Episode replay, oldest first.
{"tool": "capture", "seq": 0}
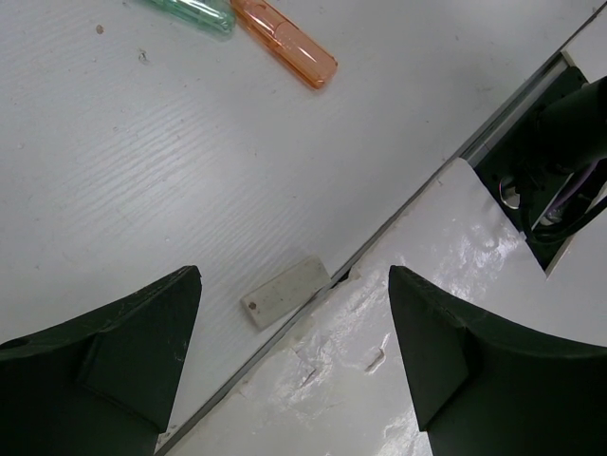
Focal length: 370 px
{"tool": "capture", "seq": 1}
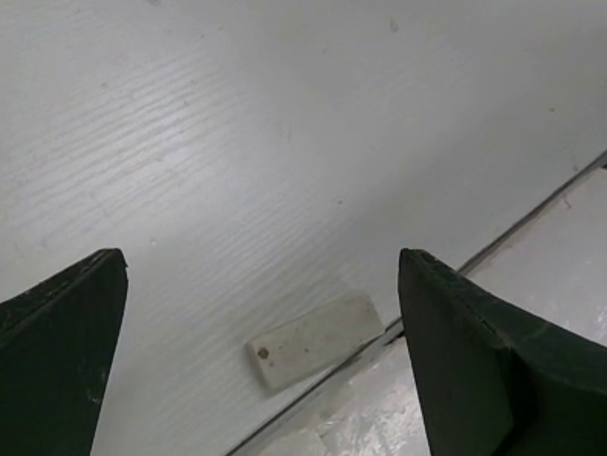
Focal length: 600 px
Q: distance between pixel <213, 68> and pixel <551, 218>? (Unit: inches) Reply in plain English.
In the real scene, pixel <213, 68> and pixel <551, 218> are separated by 7.1 inches, point to point.
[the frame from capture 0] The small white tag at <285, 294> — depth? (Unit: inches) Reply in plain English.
The camera's distance to the small white tag at <285, 294> comes out to 8.8 inches.
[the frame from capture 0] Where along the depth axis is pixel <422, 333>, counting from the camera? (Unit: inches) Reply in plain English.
In camera coordinates, pixel <422, 333> has a depth of 4.2 inches.
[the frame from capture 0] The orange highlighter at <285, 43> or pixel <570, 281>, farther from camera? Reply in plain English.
Between the orange highlighter at <285, 43> and pixel <570, 281>, the one lying at greater depth is pixel <570, 281>.
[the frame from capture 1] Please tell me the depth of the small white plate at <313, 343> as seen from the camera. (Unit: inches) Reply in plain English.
From the lens, the small white plate at <313, 343> is about 9.5 inches away.
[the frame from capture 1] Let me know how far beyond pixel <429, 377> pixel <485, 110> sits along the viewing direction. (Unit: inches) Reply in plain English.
The camera's distance to pixel <485, 110> is greater than its distance to pixel <429, 377> by 7.2 inches.
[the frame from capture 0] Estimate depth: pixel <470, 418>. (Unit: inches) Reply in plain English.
The range from the camera to pixel <470, 418> is 3.0 inches.
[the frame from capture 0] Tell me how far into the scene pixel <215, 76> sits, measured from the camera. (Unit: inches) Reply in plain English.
From the lens, pixel <215, 76> is about 9.5 inches away.
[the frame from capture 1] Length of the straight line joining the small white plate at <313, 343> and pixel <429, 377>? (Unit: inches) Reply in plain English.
The real-world distance between the small white plate at <313, 343> and pixel <429, 377> is approximately 4.8 inches.
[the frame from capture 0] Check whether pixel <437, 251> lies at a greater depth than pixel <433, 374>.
Yes
